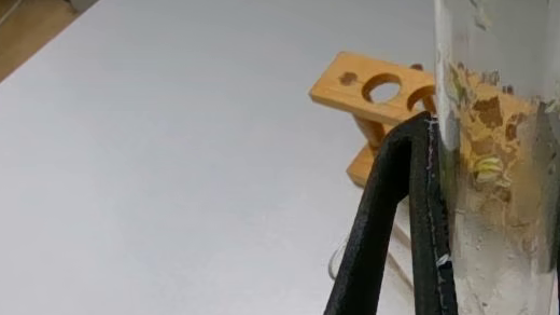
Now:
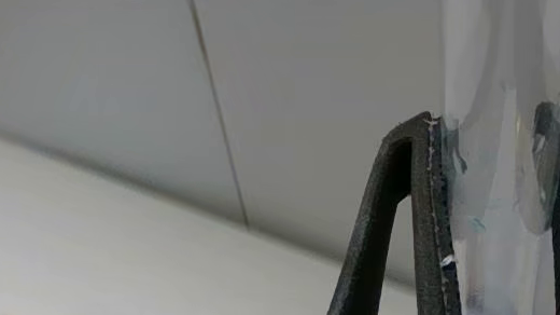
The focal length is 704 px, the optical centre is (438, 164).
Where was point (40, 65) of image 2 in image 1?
out of view
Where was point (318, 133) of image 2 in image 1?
out of view
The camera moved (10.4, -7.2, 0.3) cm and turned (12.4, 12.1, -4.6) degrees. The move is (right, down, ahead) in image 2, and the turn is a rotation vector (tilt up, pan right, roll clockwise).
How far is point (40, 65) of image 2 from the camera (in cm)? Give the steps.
In image 1: out of view, so can't triangulate
Depth ≈ 57.8 cm
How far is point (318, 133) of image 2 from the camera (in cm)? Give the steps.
In image 1: out of view, so can't triangulate
Depth ≈ 47.4 cm
